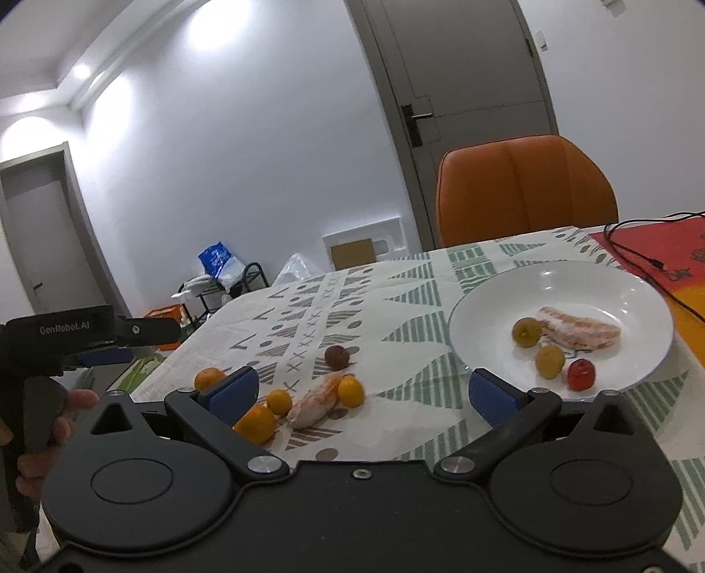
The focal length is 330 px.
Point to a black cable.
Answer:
(635,253)

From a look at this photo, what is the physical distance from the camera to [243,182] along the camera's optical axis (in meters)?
1.83

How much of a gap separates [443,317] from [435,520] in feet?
1.07

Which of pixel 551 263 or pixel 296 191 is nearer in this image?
pixel 551 263

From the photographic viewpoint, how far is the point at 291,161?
172.7 cm

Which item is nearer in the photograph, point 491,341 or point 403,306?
point 491,341

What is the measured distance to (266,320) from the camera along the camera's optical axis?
0.51m

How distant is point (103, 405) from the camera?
67 mm

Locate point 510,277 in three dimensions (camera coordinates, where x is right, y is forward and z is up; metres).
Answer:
(0.159, 0.328, 0.014)

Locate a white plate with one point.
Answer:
[625, 290]

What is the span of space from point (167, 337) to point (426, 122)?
1.64m

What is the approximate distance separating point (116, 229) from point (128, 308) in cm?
69.2

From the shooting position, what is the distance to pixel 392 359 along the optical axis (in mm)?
320

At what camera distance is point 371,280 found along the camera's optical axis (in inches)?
20.67

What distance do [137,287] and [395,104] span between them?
8.064 ft

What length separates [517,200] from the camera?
0.73 metres

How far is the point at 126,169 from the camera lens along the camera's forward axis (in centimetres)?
191.0

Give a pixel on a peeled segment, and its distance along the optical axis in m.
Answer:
(577, 333), 0.232 m

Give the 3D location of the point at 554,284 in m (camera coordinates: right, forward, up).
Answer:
(0.203, 0.305, 0.008)

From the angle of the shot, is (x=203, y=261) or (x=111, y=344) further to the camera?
(x=203, y=261)
